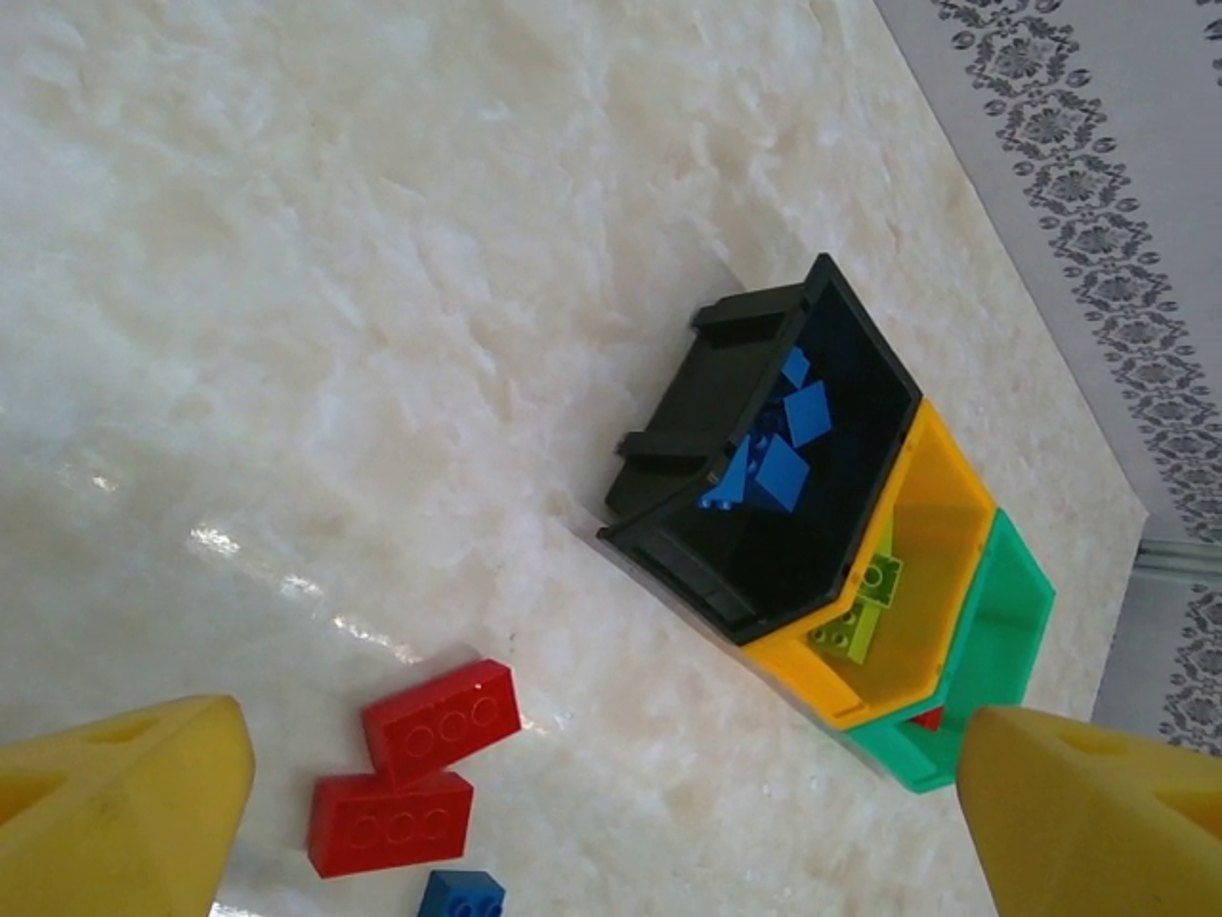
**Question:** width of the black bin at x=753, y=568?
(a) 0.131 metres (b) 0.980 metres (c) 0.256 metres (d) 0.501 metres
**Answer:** (a)

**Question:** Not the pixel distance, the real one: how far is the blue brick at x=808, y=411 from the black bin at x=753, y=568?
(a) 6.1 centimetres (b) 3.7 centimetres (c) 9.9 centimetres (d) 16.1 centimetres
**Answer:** (c)

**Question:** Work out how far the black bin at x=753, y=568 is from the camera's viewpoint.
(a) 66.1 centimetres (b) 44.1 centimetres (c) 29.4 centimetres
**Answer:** (b)

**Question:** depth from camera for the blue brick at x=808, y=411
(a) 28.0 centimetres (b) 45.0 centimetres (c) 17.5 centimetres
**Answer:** (b)

